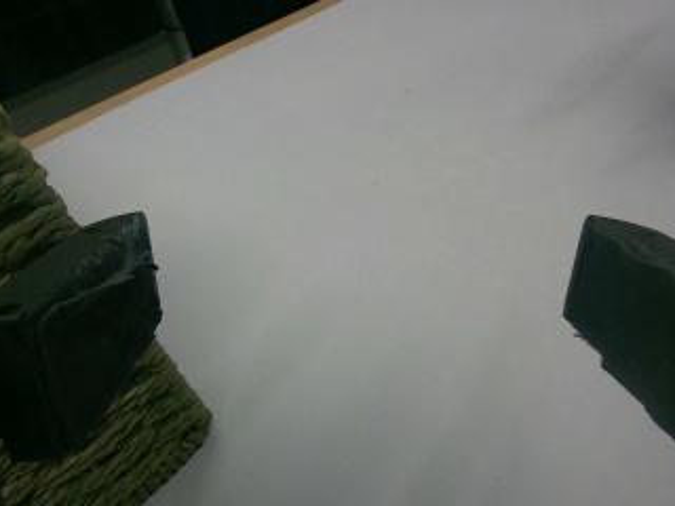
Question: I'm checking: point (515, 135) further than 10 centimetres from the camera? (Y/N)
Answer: Y.

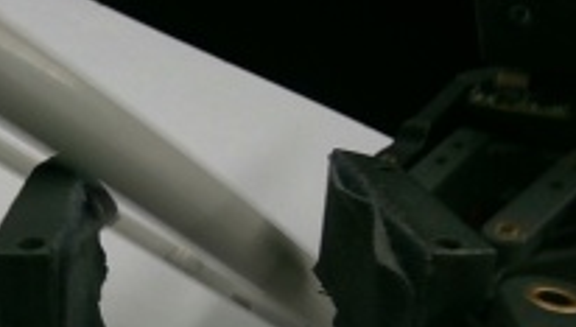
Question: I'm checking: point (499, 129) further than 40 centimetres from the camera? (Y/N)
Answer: N.

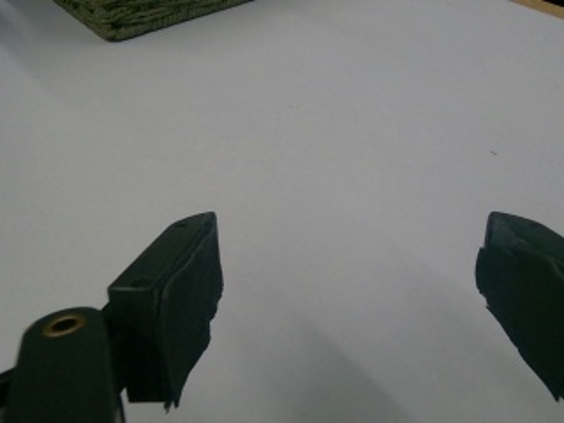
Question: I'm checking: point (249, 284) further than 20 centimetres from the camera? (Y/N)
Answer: N.

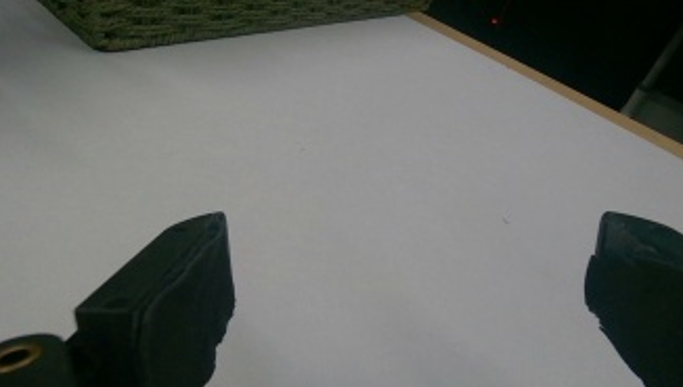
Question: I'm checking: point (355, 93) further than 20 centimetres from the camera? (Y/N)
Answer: Y.

